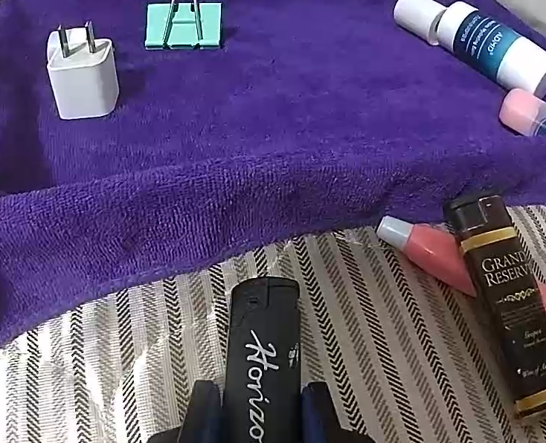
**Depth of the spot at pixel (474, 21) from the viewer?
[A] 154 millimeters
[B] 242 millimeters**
B

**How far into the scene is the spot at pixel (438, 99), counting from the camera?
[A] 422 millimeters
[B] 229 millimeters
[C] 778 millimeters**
B

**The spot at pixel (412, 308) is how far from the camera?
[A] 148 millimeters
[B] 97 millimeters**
A

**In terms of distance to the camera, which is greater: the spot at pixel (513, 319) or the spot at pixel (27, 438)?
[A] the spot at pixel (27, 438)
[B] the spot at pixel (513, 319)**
B

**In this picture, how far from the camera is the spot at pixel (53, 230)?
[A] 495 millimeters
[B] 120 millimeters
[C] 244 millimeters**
B

